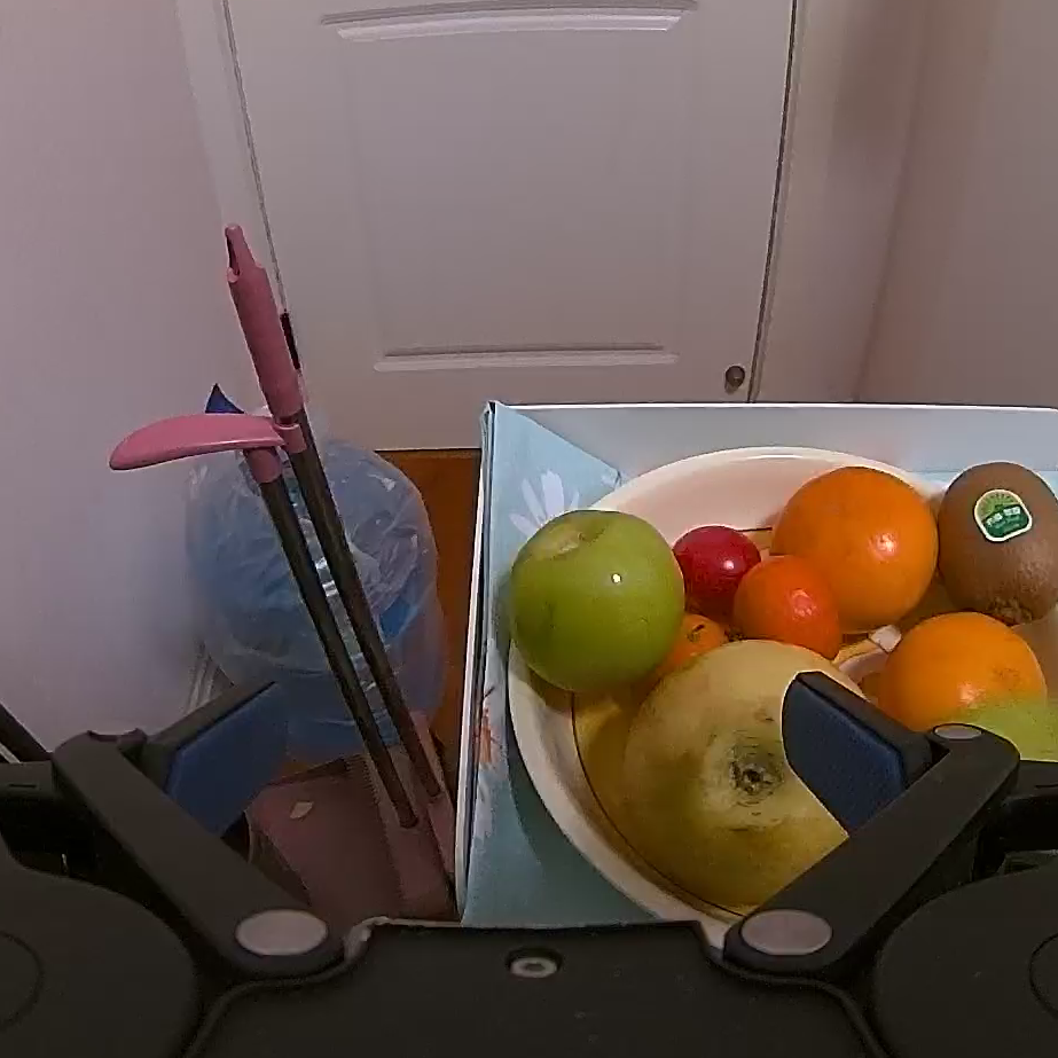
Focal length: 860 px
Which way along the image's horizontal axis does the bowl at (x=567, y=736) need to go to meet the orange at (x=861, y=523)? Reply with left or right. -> right
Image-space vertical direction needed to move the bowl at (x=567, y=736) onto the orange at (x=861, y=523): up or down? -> up
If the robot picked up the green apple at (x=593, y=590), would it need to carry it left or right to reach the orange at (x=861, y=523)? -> right
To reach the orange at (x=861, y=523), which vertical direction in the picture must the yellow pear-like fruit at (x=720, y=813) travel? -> up
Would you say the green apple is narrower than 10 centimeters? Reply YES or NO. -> YES
